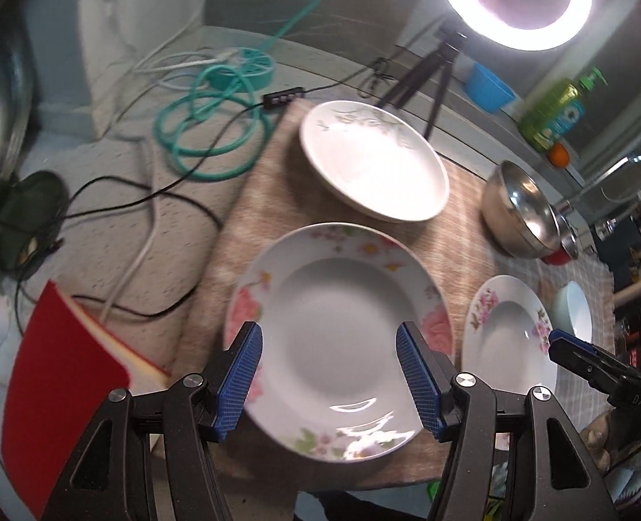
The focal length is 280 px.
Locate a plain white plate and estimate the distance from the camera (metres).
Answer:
(374, 159), 0.310 metres

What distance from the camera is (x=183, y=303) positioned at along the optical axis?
211mm

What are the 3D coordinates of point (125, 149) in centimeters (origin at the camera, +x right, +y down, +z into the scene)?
(-23.4, -13.1, 24.7)

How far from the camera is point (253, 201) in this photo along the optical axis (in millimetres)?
233

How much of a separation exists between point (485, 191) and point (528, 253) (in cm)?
10.0

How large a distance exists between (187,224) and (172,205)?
2.9 cm

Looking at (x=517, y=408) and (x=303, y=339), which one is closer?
(x=517, y=408)

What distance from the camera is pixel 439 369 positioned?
0.261 ft

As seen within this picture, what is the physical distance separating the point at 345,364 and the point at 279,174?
18.2 cm

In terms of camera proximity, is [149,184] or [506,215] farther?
[506,215]

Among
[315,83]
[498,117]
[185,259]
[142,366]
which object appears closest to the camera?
[142,366]

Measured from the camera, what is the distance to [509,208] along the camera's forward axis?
10.31 inches

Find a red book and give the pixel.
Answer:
(66, 359)

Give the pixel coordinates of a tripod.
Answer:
(446,52)

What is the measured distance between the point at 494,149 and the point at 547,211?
23.9cm

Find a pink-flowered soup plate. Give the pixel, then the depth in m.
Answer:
(334,297), 0.220 m

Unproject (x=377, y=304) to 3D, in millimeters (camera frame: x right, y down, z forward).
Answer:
(48, 38, 226)

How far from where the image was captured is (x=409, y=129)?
319mm

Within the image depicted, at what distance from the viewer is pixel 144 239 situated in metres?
0.219

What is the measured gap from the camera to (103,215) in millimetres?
212

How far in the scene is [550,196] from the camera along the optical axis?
53.3cm
